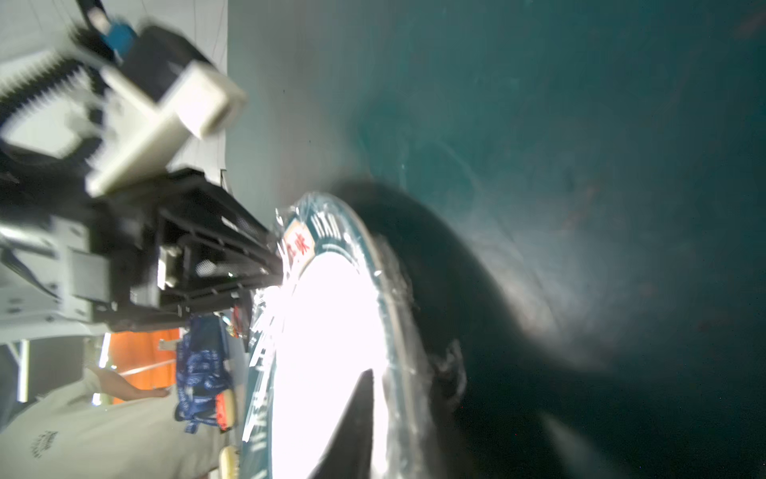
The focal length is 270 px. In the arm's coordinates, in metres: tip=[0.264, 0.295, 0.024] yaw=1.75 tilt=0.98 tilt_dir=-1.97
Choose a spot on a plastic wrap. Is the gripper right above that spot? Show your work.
Plastic wrap: at (323, 232)
Spot straight below the gripper: (427, 379)
Offset right in the picture ≈ -0.053 m
Offset up in the picture ≈ 0.053 m
Picture right, in the arm's axes = (cos(yaw), sin(yaw)) = (cos(1.75), sin(1.75)) = (-0.178, 0.984)
Picture up, in the arm's axes = (-sin(yaw), cos(yaw)) = (-0.984, -0.178)
Move = offset right × picture right + offset up × picture up = -0.053 × (-0.178, 0.984) + 0.053 × (-0.984, -0.178) = (-0.043, -0.062) m
Target = tip + move = (0.264, 0.295) + (-0.043, -0.062) = (0.221, 0.233) m
Length of the move = √((-0.043)² + (-0.062)²) = 0.075 m
Lined up (within 0.02 m)? 0.075 ≥ 0.02, so no
